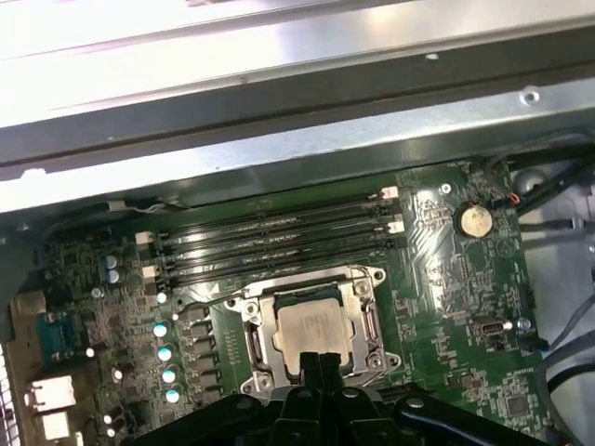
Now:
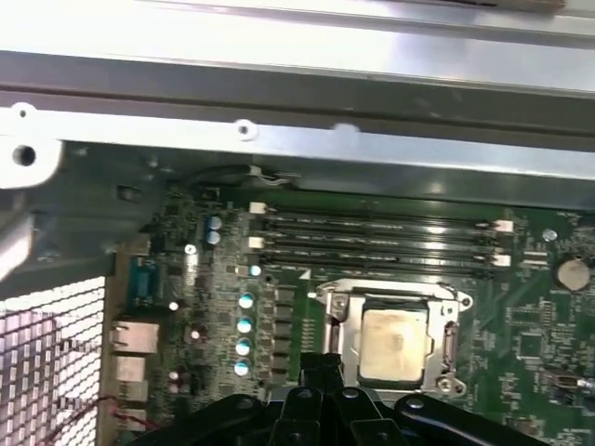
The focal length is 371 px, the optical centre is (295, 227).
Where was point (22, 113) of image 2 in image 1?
out of view
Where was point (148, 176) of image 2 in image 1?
[2, 239]
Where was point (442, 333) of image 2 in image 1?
[360, 312]
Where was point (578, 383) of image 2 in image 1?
[505, 327]
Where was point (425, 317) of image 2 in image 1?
[338, 301]
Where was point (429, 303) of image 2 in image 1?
[340, 286]
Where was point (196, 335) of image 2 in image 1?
[119, 375]
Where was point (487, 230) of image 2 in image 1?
[381, 200]
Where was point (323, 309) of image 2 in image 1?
[240, 318]
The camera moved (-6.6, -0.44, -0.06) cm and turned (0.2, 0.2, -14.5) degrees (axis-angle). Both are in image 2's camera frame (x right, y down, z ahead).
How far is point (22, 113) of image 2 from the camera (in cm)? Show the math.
Same point in image 1: out of view, so can't triangulate
Depth ≈ 8.3 cm
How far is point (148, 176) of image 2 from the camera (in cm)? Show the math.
Same point in image 1: (2, 239)
Lens distortion: small
Without the rotation = (2, 239) rotated by (-0.2, -0.2, 14.5) degrees = (6, 166)
Shift in x = 6 − 148 = -142 px
Pixels from centre = 6 − 295 = -289 px
Depth = (focal length × move right − pixels from centre × move ahead) ÷ shift = (371 × (-6.6) − (-289) × (-0.06)) ÷ (-142) = (-2448.6 − 17.34) ÷ (-142) = -2465.94 ÷ (-142) = 17.4 cm
